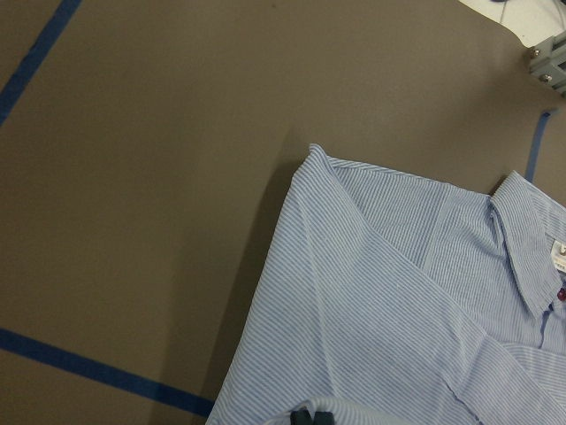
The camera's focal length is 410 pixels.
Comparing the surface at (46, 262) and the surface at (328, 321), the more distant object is the surface at (328, 321).
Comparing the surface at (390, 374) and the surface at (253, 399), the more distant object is the surface at (390, 374).
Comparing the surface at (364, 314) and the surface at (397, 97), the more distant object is the surface at (397, 97).
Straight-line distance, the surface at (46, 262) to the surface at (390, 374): 0.242 m.
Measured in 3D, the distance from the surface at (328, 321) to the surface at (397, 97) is 0.197 m.
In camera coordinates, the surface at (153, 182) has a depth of 0.270 m.
